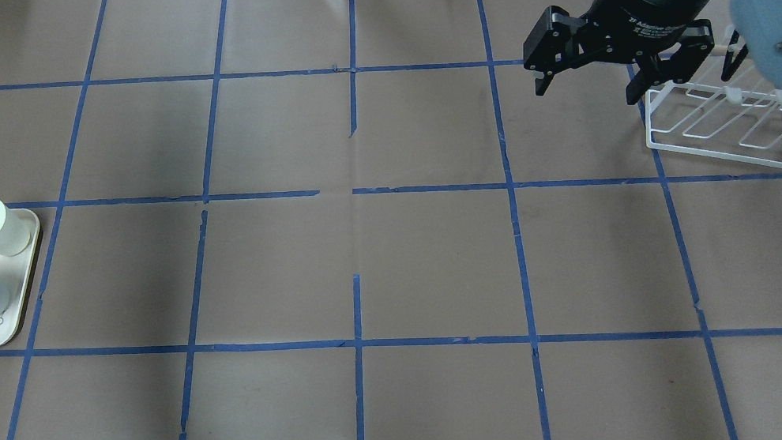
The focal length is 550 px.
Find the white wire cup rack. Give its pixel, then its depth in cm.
(768, 128), 88.7 cm
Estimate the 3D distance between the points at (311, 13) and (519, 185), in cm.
50.2
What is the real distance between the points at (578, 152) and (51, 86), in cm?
92.6
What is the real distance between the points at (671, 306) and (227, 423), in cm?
64.3
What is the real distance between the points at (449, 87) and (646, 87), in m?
0.446
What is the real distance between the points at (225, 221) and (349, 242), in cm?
20.0
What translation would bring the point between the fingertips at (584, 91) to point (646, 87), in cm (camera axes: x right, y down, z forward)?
4.3, 0.3, -3.7
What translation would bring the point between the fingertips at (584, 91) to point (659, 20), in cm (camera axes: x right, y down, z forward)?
-1.0, -2.3, -15.1
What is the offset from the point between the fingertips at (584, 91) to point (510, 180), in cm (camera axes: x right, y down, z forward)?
1.7, 8.1, 30.7
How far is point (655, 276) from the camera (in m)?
0.802
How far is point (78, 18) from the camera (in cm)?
107.2
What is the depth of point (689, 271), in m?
0.804
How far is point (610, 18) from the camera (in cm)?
43.9
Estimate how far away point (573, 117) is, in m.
0.914
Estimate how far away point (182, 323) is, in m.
0.809
